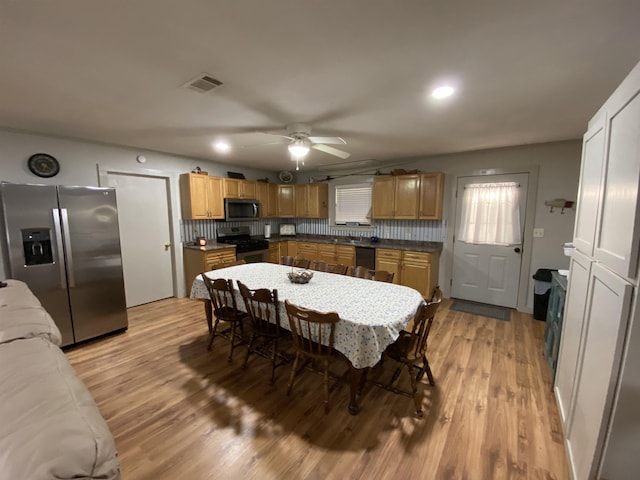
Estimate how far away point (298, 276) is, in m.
2.746
